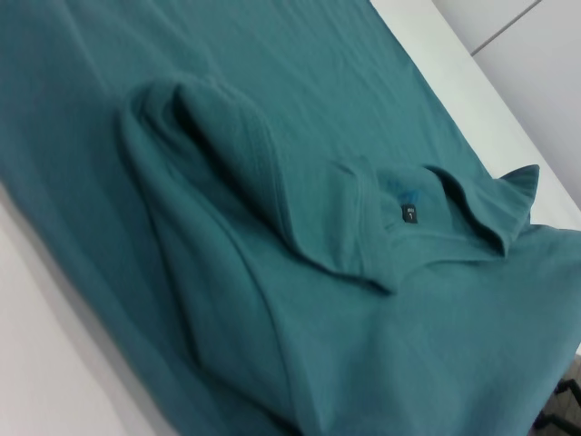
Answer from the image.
How far does the camera sit from the spot at pixel x=34, y=256?
Answer: 18.1 centimetres
How far does the camera sit from the spot at pixel x=449, y=67?
Answer: 73.6 centimetres
How far does the camera sit from the spot at pixel x=284, y=45?
Answer: 40.3 centimetres
How far does the camera sit from the spot at pixel x=579, y=213?
Answer: 80.2 centimetres
